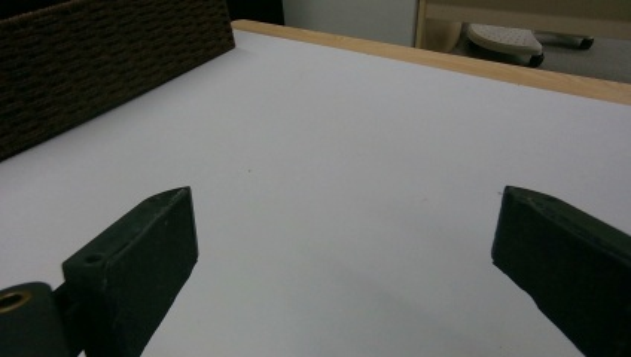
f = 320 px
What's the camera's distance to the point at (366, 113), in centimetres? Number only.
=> 35.4
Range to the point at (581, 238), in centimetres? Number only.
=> 6.8
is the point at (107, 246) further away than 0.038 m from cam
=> Yes
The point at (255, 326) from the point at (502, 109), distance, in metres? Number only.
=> 0.315
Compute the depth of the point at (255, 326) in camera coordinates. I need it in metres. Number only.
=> 0.196
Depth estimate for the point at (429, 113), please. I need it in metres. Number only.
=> 0.341
